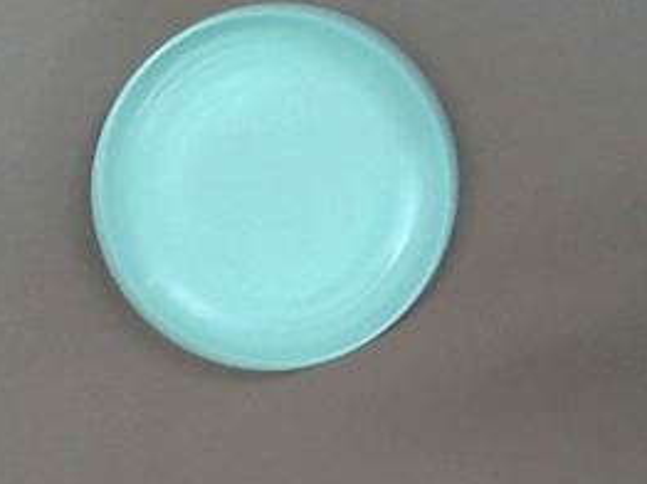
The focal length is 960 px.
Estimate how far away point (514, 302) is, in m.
0.570
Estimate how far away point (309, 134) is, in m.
0.543
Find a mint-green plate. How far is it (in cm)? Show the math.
Position in the image: (275, 176)
Edges: (92, 187), (455, 187)
Span in pixels = 455 − 92 = 363 px
Real span ≈ 20.1 cm
Distance = focal length × real span ÷ span in pixels = 960 × 20.1 ÷ 363 = 53.2 cm
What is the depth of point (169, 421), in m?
0.577
